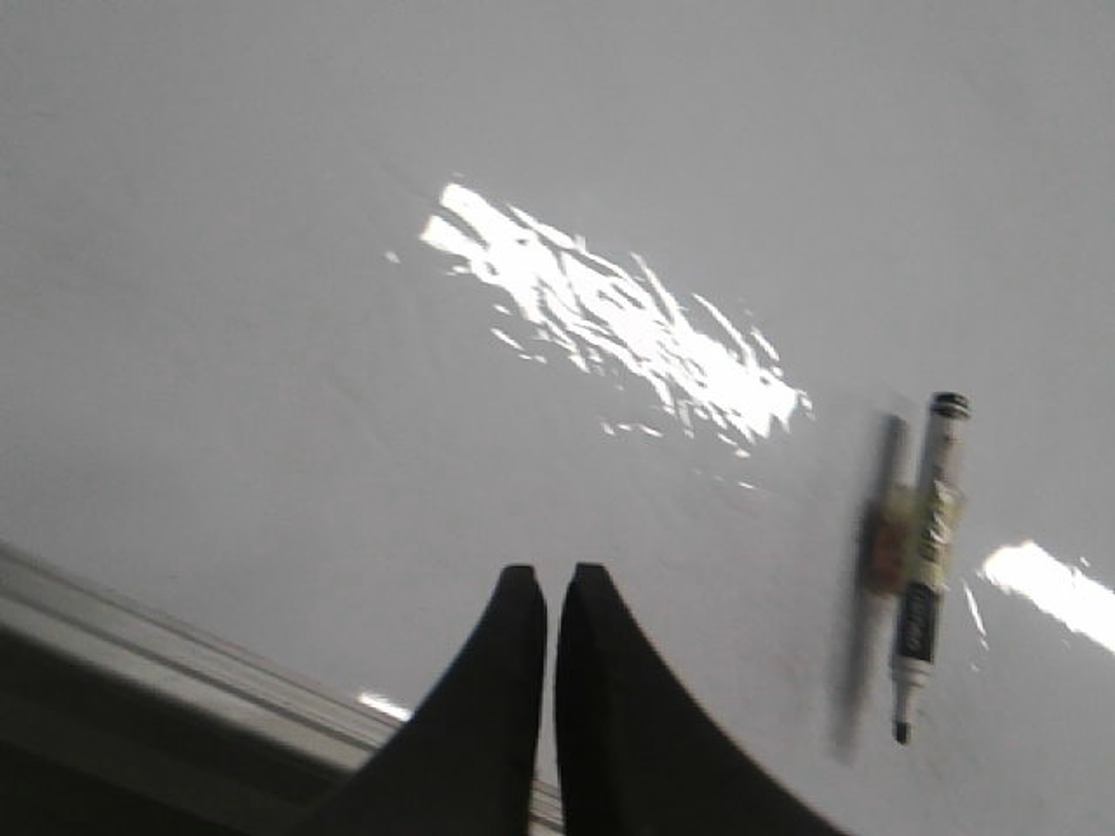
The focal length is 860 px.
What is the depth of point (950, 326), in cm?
37.3
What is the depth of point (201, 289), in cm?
24.7
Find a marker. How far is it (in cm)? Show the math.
Position in the image: (938, 497)
Edges: (903, 743), (953, 394)
Apparent span = √((953 - 903)² + (743 - 394)²) = 353 px
Actual span ≈ 13.2 cm
Distance = focal length × actual span / apparent span = 860 × 13.2 / 353 = 32.2 cm
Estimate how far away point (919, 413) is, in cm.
35.7
